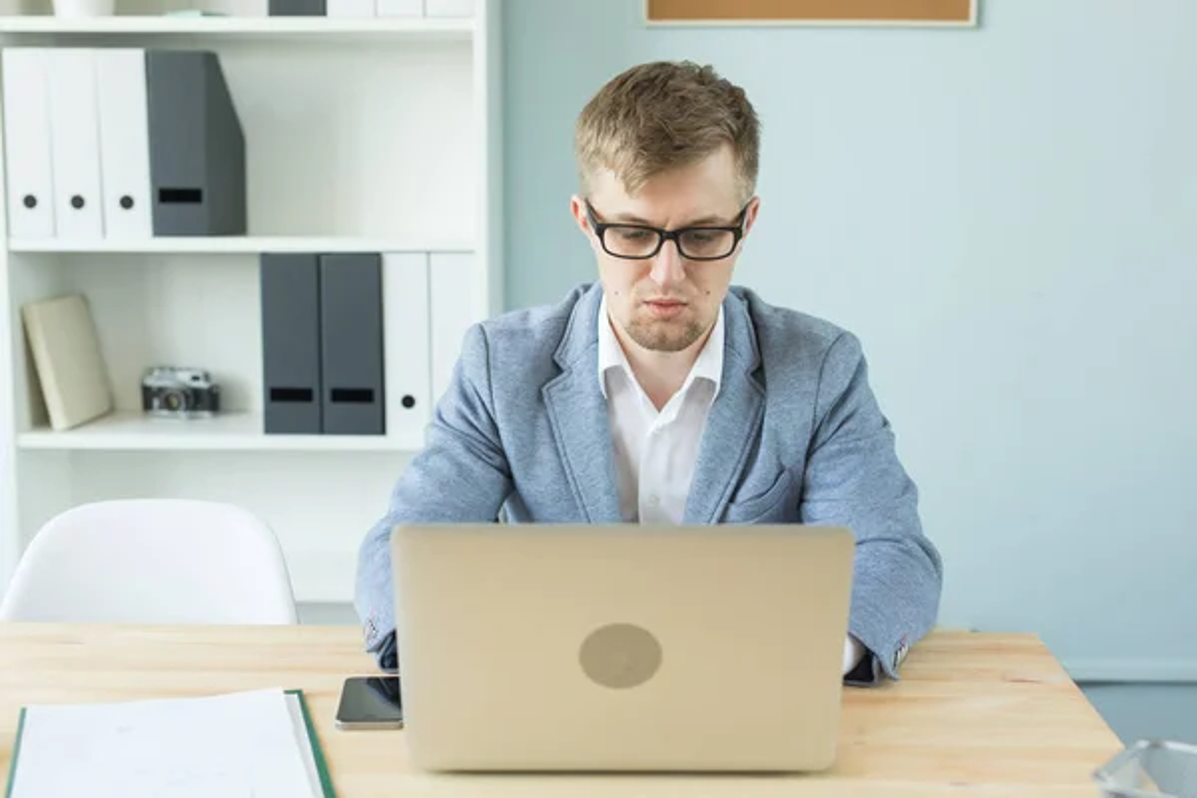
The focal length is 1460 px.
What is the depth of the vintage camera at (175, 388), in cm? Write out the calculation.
Opposite edges: (141, 388), (220, 394)
Real size ≈ 15.7 cm
Size in the image = sqrt((220 - 141)^2 + (394 - 388)^2) = 79 px
Distance = focal length * real size / size in the image = 1460 * 15.7 / 79 = 290.2 cm
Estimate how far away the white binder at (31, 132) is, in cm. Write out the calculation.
Opposite edges: (23, 48), (32, 239)
Real size ≈ 34.6 cm
Size in the image = sqrt((32 - 23)^2 + (239 - 48)^2) = 191 px
Distance = focal length * real size / size in the image = 1460 * 34.6 / 191 = 264.5 cm
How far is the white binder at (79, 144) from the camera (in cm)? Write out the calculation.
Opposite edges: (70, 48), (80, 239)
Real size ≈ 34.5 cm
Size in the image = sqrt((80 - 70)^2 + (239 - 48)^2) = 191 px
Distance = focal length * real size / size in the image = 1460 * 34.5 / 191 = 263.7 cm
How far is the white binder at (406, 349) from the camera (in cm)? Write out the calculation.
Opposite edges: (405, 252), (409, 444)
Real size ≈ 35.3 cm
Size in the image = sqrt((409 - 405)^2 + (444 - 252)^2) = 192 px
Distance = focal length * real size / size in the image = 1460 * 35.3 / 192 = 268.4 cm
